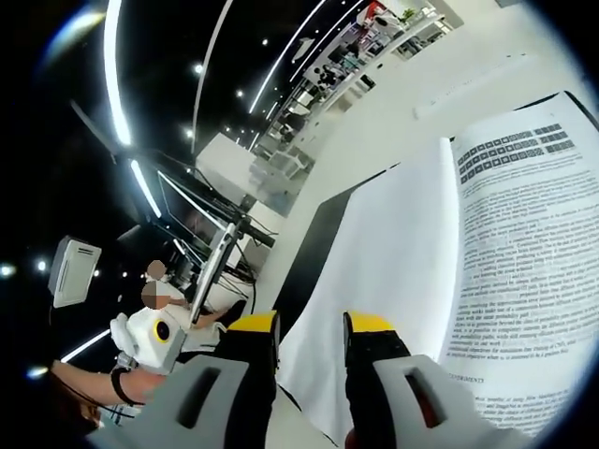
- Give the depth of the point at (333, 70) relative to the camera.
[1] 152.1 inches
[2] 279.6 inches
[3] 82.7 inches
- [1]
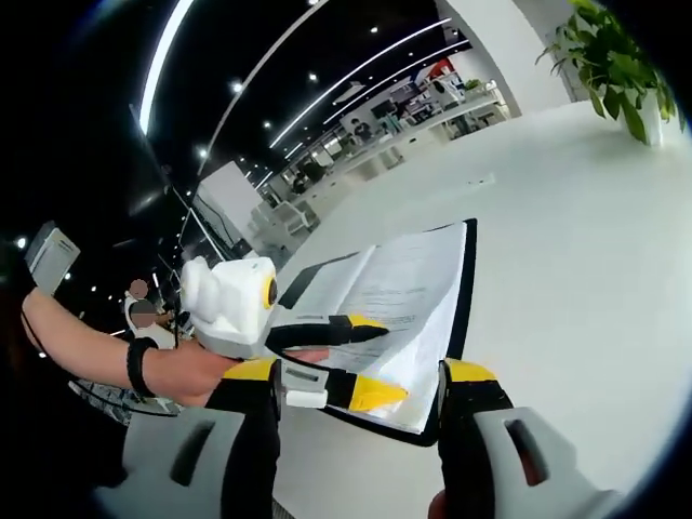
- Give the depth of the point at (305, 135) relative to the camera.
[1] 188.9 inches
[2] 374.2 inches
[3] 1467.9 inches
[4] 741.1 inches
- [1]
